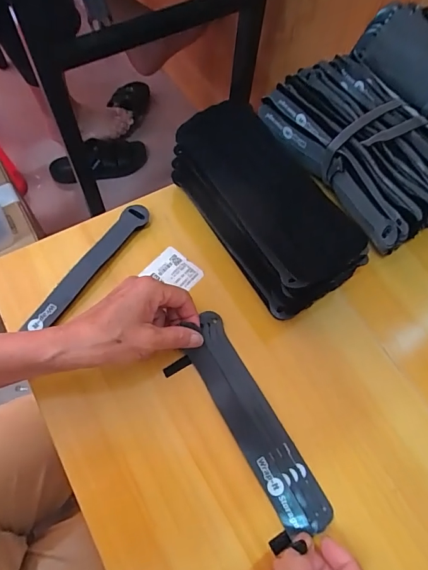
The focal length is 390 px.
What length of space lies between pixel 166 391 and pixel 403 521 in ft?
0.72

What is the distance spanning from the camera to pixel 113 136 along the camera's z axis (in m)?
1.10

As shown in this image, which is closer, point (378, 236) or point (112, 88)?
point (378, 236)

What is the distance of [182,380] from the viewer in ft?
1.16

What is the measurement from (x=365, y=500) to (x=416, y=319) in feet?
0.63

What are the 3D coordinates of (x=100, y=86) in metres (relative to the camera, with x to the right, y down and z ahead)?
(-0.343, -0.599, 1.174)

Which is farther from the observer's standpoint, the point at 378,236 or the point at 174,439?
the point at 378,236

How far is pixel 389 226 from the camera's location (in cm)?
36.1

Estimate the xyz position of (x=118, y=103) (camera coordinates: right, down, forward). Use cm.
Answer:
(-28.4, -54.4, 116.6)

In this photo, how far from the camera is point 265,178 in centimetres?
36.6

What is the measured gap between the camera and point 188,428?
33.9cm

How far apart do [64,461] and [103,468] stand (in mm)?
33

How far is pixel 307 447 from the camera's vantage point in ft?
1.10

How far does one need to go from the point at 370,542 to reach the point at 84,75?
4.123ft

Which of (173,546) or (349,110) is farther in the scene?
(349,110)

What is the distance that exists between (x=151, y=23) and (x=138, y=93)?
67.8 centimetres

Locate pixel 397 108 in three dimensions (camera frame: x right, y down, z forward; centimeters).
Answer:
(18.8, -18.1, 40.0)

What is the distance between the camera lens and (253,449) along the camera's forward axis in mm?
330

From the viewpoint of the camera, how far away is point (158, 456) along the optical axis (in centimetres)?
33.1

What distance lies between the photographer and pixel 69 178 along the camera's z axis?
3.547 ft

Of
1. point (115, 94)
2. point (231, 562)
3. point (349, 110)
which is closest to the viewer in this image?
point (231, 562)

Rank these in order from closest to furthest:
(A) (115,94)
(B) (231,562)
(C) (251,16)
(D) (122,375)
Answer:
(B) (231,562) < (D) (122,375) < (C) (251,16) < (A) (115,94)

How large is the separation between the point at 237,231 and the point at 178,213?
3.99 inches
